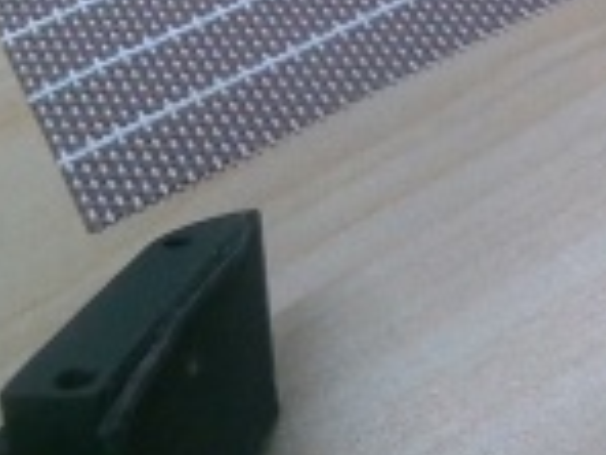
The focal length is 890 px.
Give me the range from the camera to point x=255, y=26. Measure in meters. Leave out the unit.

0.136

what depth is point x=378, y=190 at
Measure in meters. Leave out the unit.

0.119

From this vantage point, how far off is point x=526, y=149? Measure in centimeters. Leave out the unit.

11.8

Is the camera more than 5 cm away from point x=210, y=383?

Yes

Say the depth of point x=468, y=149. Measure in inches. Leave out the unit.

4.7

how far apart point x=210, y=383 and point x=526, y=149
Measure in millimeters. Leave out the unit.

60

